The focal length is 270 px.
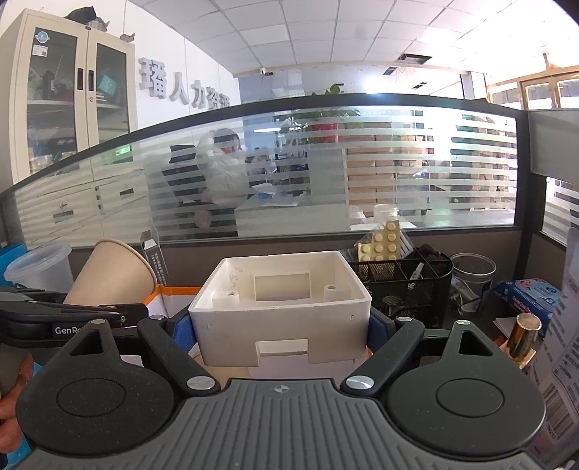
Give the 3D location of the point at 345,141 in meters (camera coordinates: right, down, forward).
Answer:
(0.098, -0.147, 0.375)

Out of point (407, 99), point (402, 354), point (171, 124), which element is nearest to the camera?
point (402, 354)

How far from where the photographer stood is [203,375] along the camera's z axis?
0.196ft

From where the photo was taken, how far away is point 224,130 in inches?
15.57

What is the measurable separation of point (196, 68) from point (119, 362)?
141.40 inches

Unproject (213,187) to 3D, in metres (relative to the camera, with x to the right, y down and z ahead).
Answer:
(-0.107, -0.086, 0.429)

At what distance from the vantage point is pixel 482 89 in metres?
3.402

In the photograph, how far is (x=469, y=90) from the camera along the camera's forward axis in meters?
3.584

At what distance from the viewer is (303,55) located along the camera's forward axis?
3.563 meters

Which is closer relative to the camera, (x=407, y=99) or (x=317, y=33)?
(x=407, y=99)

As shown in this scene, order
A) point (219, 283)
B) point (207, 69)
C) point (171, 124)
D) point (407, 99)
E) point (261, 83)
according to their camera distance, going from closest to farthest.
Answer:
point (219, 283) < point (407, 99) < point (171, 124) < point (207, 69) < point (261, 83)

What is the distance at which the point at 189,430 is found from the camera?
0.131 feet

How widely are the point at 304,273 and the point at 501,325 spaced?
304 millimetres

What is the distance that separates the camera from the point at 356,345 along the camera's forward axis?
0.345 feet

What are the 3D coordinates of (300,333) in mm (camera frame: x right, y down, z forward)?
(8, 37, 103)

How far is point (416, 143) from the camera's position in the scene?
1.168 feet

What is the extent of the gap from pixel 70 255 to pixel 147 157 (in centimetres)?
36.1

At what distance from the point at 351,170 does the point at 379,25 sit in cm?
346.9

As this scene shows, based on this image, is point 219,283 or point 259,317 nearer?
point 259,317

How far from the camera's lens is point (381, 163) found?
0.376m

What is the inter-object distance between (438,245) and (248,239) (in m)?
0.317

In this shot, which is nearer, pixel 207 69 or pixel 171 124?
pixel 171 124

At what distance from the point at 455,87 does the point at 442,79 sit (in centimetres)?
29.9
